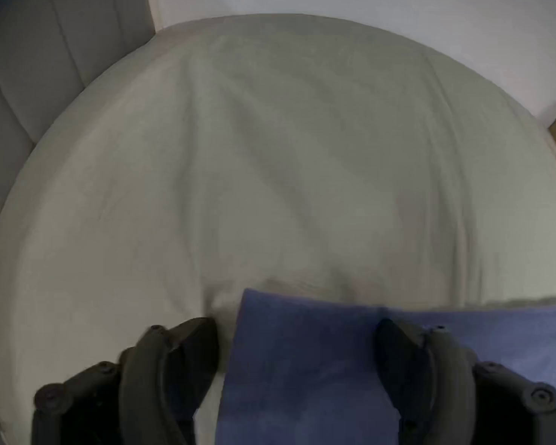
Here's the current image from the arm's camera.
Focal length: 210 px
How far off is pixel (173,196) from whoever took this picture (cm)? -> 12.7cm or so.
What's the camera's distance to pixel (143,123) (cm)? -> Around 16.6cm.
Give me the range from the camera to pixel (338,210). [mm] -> Depth: 121mm.
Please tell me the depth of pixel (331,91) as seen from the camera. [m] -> The camera is 0.179m from pixel (331,91).
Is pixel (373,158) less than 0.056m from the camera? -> no
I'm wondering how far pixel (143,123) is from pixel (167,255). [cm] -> Best guess: 14.2cm.
